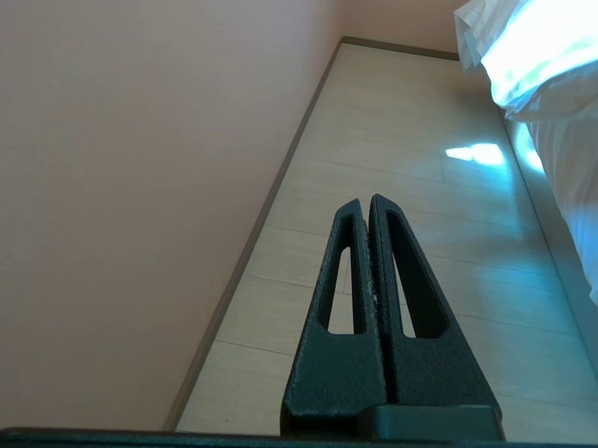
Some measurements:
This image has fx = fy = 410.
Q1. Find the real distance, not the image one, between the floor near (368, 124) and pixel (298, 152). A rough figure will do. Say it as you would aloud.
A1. four hundred millimetres

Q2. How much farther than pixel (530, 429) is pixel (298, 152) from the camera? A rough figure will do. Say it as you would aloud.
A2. seven hundred thirty-six millimetres

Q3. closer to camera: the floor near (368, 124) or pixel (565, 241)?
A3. pixel (565, 241)

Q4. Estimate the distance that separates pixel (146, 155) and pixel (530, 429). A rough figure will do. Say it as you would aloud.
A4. eight hundred eighty-two millimetres

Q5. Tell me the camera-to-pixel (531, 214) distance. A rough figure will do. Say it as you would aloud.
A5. one thousand three hundred thirty-two millimetres

